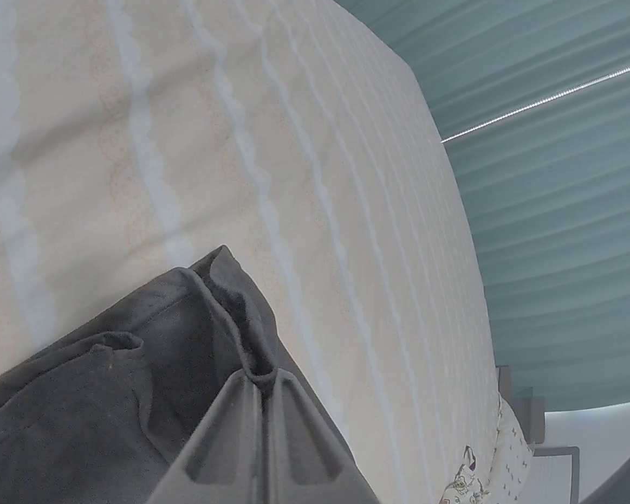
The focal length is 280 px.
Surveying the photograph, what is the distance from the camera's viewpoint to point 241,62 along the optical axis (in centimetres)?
21.4

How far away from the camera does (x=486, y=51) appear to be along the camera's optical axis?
3.498 feet

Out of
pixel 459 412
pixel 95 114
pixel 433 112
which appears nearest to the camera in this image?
pixel 95 114

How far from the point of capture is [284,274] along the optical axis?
207mm

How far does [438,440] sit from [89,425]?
0.55 meters

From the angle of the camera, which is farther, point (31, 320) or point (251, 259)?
point (251, 259)

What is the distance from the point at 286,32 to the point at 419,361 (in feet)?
1.59

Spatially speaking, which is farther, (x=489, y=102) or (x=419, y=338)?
(x=489, y=102)

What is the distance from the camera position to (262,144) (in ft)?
0.70

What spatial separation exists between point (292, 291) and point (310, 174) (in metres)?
0.11

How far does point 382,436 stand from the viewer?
0.946 feet

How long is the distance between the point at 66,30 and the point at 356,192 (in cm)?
30.5

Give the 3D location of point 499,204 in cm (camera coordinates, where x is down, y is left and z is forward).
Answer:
(-21.4, -91.3, 128.1)

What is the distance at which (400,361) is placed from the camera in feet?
1.14

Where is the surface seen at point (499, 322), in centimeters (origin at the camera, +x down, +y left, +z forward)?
(40.2, -104.7, 146.7)

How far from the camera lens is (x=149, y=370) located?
0.11 m

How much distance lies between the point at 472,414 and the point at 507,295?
3.076ft

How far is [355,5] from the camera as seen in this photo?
1275 mm

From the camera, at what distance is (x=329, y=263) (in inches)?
10.06

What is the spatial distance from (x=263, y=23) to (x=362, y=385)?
1.330ft

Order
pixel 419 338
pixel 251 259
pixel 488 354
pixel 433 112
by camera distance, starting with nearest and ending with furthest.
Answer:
pixel 251 259 → pixel 419 338 → pixel 488 354 → pixel 433 112

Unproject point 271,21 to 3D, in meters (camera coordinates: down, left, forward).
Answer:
(-0.279, 0.042, 0.276)

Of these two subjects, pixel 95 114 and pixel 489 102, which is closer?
pixel 95 114
